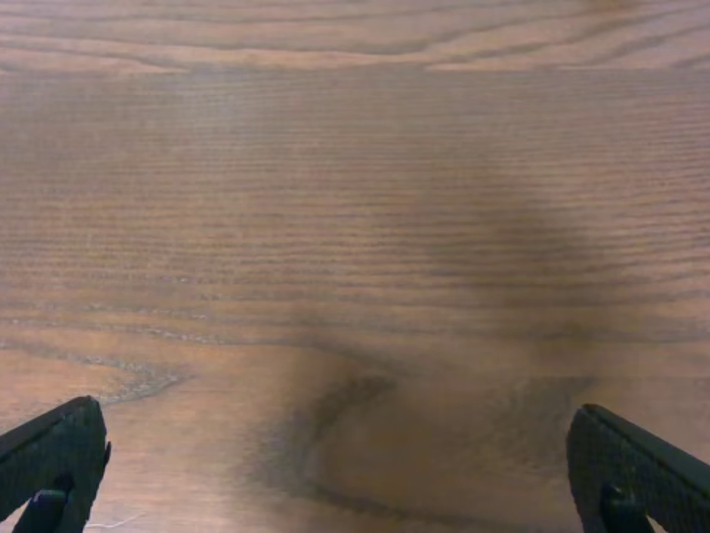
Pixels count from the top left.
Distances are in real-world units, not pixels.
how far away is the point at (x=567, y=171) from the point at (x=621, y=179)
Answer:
The distance is about 2.6cm.
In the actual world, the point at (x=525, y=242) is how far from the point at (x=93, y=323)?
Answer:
About 19.2cm, straight-line.
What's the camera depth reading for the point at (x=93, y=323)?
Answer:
Somewhere near 19.7cm.
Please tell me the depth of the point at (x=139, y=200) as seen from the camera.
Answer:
Somewhere near 22.8cm.
